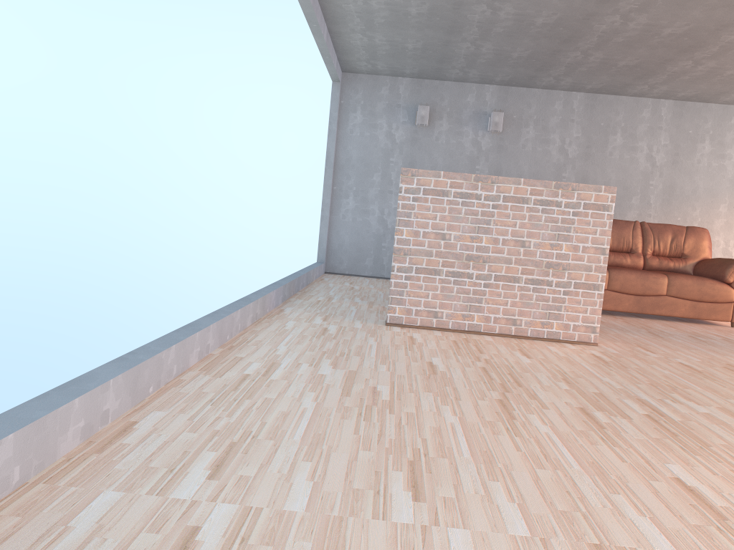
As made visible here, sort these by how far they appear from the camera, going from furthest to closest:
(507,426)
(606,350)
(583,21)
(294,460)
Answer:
1. (583,21)
2. (606,350)
3. (507,426)
4. (294,460)

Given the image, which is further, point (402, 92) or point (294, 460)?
point (402, 92)

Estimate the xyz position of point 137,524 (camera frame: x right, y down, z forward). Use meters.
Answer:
(-0.48, 0.53, 1.34)

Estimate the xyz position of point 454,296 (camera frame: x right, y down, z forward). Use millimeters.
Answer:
(586, 141, 4242)

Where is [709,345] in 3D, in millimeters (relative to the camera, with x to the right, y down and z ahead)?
(2549, 526, 4734)

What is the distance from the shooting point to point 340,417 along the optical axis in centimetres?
219

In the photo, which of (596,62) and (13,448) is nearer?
(13,448)

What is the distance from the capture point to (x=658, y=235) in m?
6.75

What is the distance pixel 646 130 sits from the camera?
25.1ft

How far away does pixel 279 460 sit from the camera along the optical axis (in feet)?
5.75

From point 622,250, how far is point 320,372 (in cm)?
497

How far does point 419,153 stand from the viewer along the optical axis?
778 cm

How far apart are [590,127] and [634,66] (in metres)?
1.37

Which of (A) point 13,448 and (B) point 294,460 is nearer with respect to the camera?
(A) point 13,448

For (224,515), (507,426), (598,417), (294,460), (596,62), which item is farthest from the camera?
(596,62)

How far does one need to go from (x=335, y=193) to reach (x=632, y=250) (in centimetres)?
347

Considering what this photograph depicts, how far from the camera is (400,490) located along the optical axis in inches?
64.2

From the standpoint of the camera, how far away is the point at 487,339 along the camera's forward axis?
408 centimetres

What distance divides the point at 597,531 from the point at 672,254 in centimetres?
596

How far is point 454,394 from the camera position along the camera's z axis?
264 cm

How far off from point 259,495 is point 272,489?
46 mm

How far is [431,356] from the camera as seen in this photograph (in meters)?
3.38

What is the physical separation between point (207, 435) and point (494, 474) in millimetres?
847
